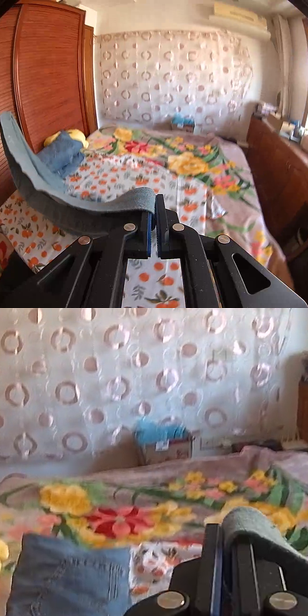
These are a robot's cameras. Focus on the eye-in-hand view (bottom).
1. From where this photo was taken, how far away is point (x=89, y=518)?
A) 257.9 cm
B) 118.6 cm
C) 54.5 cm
B
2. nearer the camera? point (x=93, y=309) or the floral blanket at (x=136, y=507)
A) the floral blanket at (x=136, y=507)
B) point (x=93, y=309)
A
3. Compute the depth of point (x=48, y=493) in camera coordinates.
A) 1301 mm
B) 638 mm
A
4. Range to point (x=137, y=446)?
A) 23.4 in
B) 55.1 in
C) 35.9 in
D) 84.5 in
D
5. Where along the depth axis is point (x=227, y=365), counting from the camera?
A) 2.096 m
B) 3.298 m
A
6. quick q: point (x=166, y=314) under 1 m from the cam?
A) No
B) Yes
A
